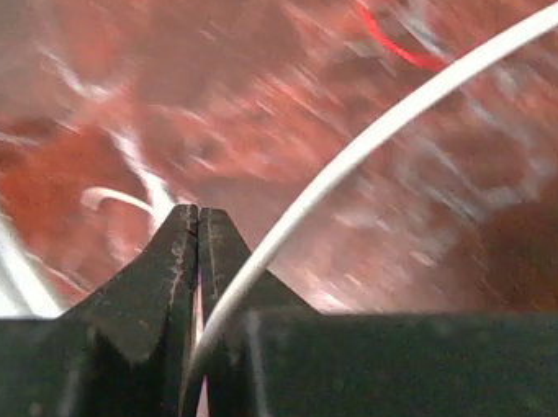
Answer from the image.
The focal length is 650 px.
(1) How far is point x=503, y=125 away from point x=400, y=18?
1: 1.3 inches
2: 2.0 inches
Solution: 2
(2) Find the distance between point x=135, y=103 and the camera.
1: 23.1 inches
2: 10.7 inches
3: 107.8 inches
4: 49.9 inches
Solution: 2
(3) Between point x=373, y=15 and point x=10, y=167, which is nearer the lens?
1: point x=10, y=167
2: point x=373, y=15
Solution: 2
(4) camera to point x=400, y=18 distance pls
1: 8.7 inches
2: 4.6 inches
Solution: 1
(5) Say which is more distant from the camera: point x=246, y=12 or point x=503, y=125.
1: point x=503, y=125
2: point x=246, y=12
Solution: 2
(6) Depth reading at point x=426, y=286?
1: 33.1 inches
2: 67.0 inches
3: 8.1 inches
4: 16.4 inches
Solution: 3
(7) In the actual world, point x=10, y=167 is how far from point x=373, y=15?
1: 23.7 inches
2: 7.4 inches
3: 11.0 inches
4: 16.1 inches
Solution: 2
